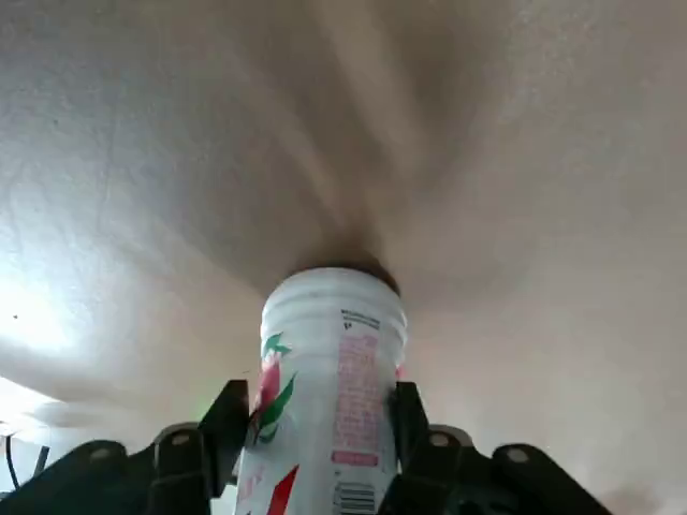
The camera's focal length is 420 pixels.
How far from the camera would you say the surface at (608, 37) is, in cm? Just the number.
9.4
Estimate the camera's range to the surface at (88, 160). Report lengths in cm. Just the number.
14.2
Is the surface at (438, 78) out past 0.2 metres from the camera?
No.
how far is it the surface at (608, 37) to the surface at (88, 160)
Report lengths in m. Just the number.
0.157
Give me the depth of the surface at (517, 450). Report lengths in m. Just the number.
0.098
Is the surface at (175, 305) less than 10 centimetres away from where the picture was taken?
No.
